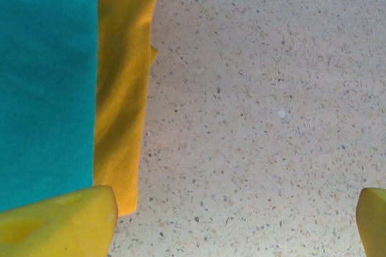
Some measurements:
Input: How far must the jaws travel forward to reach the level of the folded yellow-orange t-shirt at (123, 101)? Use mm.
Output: About 93 millimetres.
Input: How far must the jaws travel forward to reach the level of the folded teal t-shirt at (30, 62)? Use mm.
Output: About 65 millimetres.
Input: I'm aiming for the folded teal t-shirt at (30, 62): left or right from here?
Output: Left, no doubt.
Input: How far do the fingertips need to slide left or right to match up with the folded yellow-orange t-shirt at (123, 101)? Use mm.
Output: About 69 millimetres left, I think.
